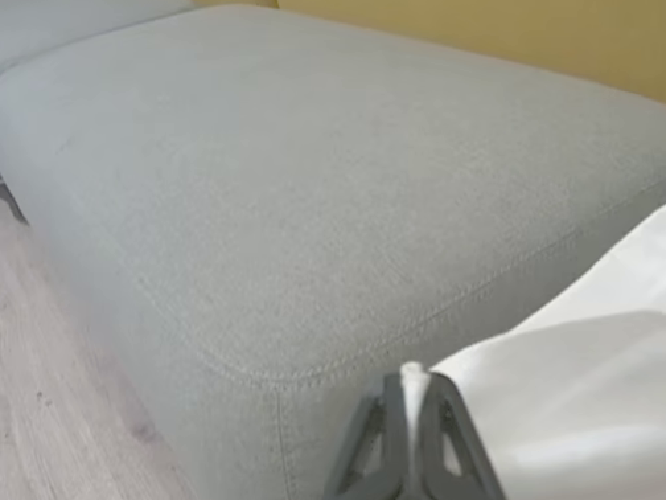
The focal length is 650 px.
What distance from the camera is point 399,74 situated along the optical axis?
0.779 meters

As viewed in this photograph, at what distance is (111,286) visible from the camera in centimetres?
60.6

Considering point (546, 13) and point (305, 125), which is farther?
point (546, 13)

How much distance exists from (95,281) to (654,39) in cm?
62.5

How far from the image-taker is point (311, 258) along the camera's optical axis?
0.489 m

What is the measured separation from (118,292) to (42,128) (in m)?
0.413

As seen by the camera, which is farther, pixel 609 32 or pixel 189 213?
pixel 609 32

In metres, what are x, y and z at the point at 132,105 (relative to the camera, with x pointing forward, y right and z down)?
(0.846, -0.240, -0.173)

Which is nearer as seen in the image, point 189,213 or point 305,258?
point 305,258

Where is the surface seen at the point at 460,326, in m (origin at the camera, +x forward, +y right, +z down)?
(0.445, 0.090, 0.053)

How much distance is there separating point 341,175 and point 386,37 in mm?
475

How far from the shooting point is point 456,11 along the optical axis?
3.103ft

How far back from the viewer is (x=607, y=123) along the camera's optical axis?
23.74 inches

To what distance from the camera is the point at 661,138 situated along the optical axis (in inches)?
22.85

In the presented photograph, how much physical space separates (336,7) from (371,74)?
50.2cm

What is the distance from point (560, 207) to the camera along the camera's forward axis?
1.673 ft

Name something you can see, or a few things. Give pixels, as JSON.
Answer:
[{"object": "white sleeve", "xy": [658, 419]}]

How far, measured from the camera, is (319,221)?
52.4cm
